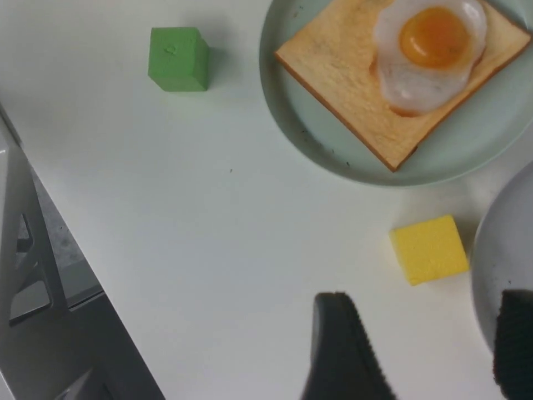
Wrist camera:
- How wide is the green block at [179, 51] from the gripper's point of view?
- 4.4 centimeters.
- The green block at [179, 51] and the yellow block at [426, 242]: which one is nearer to the camera?
- The yellow block.
